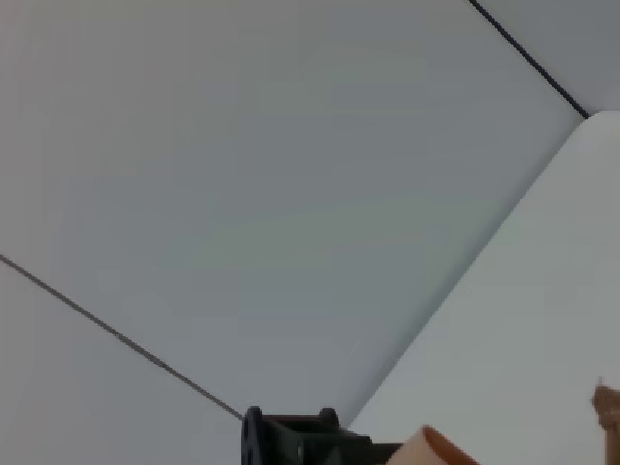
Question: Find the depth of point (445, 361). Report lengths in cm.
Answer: approximately 71.9cm

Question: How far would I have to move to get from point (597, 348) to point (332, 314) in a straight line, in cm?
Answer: approximately 25.6cm

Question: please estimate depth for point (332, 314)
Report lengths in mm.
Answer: approximately 775mm

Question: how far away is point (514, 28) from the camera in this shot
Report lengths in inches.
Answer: approximately 30.0in

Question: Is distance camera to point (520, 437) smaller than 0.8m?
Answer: yep

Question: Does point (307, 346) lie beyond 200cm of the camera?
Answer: nope

